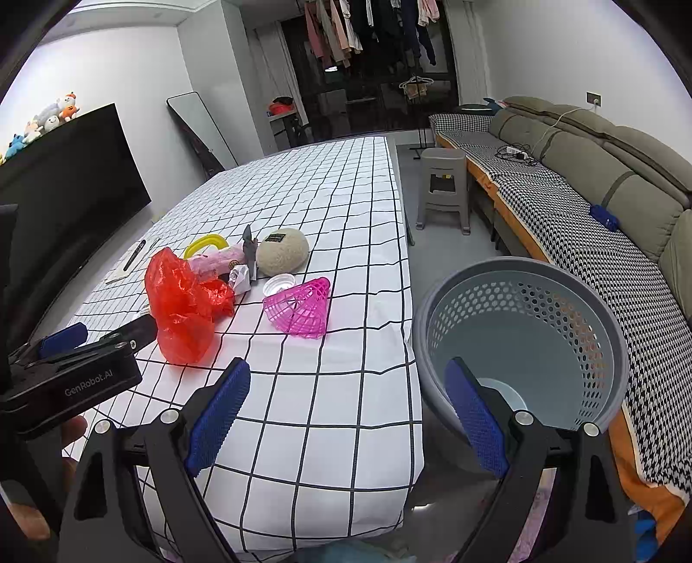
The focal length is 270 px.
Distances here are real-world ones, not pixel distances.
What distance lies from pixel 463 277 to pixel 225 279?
12.32 inches

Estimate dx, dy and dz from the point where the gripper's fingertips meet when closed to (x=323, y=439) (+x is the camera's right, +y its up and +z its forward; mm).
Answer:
(-18, -68, 43)

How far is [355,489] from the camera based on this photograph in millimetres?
140

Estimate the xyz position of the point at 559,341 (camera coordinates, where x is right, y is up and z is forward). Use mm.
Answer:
(314, -67, 297)

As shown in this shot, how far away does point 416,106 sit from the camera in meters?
2.858

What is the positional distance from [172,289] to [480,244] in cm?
165.3

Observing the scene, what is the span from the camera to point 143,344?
126mm

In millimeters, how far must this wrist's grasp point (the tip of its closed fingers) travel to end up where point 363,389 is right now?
77

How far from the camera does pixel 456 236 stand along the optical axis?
160.5cm

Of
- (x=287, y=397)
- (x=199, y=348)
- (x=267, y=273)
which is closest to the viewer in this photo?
(x=287, y=397)

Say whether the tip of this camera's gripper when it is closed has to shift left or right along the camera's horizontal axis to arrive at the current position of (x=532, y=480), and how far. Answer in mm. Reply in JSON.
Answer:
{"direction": "right", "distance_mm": 46}

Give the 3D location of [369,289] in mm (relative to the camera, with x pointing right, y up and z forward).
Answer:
(23, 6, 282)

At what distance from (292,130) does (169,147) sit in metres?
1.773

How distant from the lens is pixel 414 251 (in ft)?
5.140

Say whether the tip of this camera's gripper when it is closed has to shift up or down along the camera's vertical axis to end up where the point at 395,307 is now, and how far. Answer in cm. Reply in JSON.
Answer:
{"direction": "up", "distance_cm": 2.5}

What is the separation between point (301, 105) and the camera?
3002mm

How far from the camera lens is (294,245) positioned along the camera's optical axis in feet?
1.053

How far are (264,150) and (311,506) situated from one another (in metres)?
2.673

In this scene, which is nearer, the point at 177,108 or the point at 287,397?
the point at 287,397

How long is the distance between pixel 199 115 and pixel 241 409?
2.665 meters

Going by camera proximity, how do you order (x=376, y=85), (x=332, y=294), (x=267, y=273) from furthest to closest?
(x=376, y=85)
(x=267, y=273)
(x=332, y=294)

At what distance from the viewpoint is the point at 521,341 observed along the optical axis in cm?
36.3

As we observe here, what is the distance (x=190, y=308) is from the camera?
0.752 ft

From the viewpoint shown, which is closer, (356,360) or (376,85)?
(356,360)

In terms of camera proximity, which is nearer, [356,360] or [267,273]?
[356,360]

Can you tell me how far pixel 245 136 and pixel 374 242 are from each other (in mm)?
2409

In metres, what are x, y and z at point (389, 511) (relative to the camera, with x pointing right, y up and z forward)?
(0.027, -0.136, 0.125)
